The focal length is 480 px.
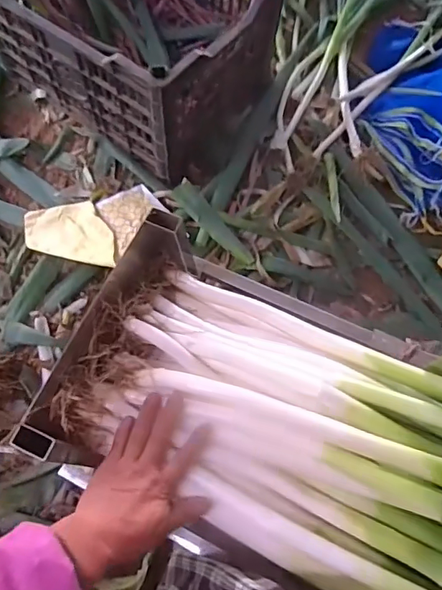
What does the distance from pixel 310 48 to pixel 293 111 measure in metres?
0.19

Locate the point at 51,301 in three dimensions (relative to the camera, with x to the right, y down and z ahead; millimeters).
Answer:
(-292, 10, 832)

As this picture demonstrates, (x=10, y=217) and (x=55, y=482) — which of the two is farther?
(x=10, y=217)

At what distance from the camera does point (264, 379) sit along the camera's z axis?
539 millimetres

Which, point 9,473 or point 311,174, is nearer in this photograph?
point 9,473

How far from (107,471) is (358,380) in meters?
0.28

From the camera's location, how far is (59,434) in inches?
19.53

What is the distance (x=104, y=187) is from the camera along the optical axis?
35.39 inches

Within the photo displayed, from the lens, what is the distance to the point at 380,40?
1052 mm

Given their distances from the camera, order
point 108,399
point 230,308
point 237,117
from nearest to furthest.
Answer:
1. point 108,399
2. point 230,308
3. point 237,117

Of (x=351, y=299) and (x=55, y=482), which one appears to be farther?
(x=351, y=299)

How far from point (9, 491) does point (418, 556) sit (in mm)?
566

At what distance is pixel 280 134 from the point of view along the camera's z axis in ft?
3.06

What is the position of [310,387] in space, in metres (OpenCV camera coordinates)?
(0.096, 0.099, 0.522)

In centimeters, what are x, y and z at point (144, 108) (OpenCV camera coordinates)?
(-12.4, -30.1, 77.1)

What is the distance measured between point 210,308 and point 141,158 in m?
0.42

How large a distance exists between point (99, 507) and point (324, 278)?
57.1 cm

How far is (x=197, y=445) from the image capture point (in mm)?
523

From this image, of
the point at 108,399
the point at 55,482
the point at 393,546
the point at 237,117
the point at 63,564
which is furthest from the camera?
the point at 237,117

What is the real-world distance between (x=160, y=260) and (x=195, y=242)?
24.0cm

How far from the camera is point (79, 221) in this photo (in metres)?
0.85

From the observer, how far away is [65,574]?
14.90 inches

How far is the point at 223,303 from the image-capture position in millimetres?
623
